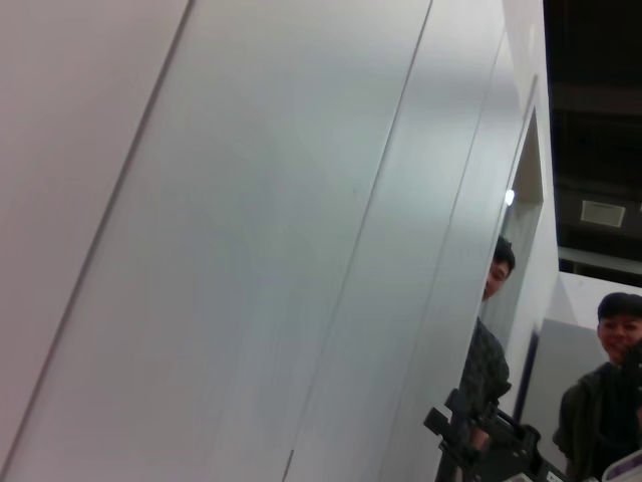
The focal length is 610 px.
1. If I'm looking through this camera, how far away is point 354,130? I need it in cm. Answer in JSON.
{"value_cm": 66.8}
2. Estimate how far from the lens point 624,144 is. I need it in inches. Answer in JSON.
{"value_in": 132.4}
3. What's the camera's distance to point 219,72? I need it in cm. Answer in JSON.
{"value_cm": 45.5}
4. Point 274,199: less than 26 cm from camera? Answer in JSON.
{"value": false}
